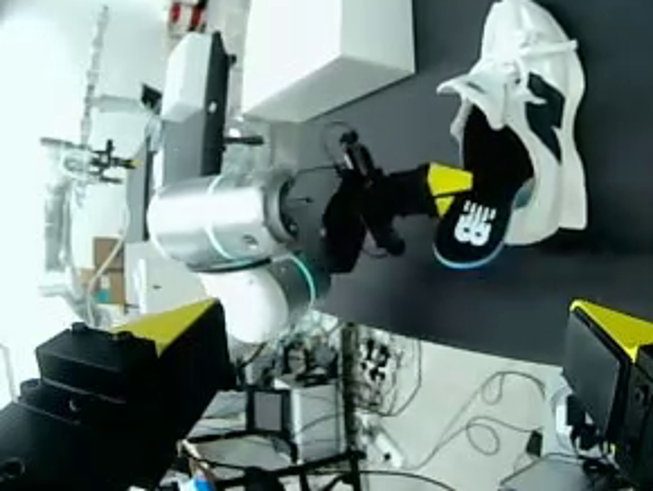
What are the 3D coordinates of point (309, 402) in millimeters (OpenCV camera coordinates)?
(-93, 714, 2091)

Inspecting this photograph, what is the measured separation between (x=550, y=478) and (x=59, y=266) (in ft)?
5.20

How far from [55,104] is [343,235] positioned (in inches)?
183.49

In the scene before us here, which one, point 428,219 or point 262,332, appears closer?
point 262,332

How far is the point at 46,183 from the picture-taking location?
155.2cm

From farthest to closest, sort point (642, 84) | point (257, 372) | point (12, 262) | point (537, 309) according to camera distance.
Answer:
1. point (12, 262)
2. point (257, 372)
3. point (537, 309)
4. point (642, 84)

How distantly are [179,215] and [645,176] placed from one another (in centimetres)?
51.0

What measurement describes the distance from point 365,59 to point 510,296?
1.239 feet

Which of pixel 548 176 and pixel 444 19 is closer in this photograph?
pixel 548 176

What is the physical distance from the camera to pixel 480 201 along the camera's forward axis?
0.41m

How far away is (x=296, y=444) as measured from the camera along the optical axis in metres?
2.07

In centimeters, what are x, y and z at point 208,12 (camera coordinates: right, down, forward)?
(-139.1, -248.8, 471.8)

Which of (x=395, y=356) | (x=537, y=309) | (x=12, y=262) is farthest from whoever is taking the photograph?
(x=12, y=262)

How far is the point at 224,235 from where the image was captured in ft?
1.69

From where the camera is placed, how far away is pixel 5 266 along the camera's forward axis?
3.83 metres

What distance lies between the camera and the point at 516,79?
1.433ft

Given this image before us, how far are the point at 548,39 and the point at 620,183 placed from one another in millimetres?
171

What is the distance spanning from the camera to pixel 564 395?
3.722 ft

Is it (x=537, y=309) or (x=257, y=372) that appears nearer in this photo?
(x=537, y=309)

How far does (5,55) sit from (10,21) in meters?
0.37

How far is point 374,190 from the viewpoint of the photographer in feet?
1.48

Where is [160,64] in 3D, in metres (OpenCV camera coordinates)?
(-1.860, -1.863, 4.707)

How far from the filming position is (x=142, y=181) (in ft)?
9.38
